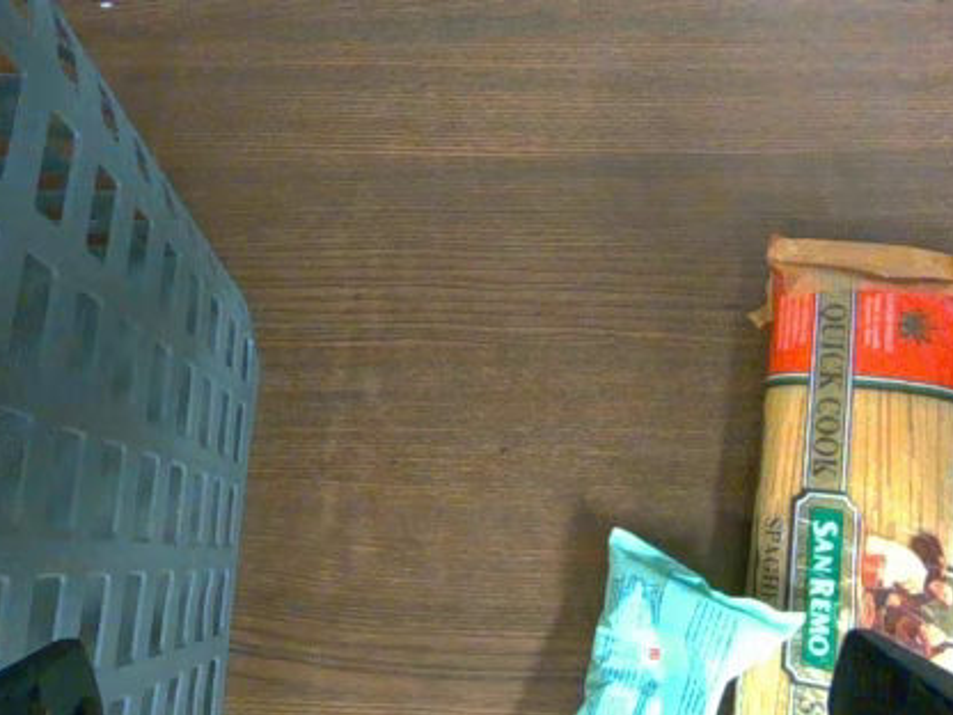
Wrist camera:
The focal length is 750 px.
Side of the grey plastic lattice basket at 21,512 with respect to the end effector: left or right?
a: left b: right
a
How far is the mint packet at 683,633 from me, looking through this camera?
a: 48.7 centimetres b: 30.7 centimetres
b
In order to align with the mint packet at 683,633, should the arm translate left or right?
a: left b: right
b
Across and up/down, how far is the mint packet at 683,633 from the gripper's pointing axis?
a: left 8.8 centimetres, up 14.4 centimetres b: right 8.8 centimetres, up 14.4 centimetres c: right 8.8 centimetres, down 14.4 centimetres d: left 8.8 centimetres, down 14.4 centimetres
c
